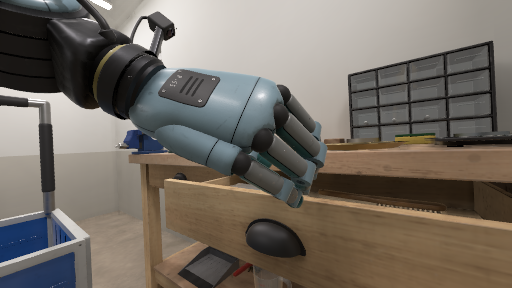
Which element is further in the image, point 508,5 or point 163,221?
point 163,221

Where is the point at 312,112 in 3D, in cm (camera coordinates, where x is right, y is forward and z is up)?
(31.8, 107.3, 17.7)

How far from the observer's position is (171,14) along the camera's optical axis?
1.892 m

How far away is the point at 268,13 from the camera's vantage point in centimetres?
122.6

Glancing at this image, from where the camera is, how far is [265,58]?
1.249m

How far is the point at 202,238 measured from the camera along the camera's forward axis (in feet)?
1.266

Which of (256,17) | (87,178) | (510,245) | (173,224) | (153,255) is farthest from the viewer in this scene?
(87,178)

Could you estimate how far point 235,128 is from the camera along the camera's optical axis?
134 millimetres

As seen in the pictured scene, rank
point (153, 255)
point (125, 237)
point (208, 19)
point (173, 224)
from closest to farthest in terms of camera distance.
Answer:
point (173, 224) → point (153, 255) → point (208, 19) → point (125, 237)

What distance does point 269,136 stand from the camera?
13.7 centimetres

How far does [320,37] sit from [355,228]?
1.086 meters

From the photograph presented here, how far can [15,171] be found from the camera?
2.123m

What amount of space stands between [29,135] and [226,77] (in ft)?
10.902

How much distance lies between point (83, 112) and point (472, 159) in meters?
3.578

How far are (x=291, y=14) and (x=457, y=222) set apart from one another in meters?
1.277

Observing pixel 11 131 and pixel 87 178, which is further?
pixel 87 178

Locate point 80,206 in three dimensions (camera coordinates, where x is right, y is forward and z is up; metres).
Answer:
(-2.344, 2.543, -0.835)

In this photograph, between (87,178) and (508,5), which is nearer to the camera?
(508,5)

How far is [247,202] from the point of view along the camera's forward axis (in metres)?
0.313

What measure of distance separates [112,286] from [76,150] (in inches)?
82.43

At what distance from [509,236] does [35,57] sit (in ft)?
1.276

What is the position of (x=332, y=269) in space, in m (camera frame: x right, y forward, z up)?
(0.094, 0.234, -0.155)

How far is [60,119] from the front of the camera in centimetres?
242.3
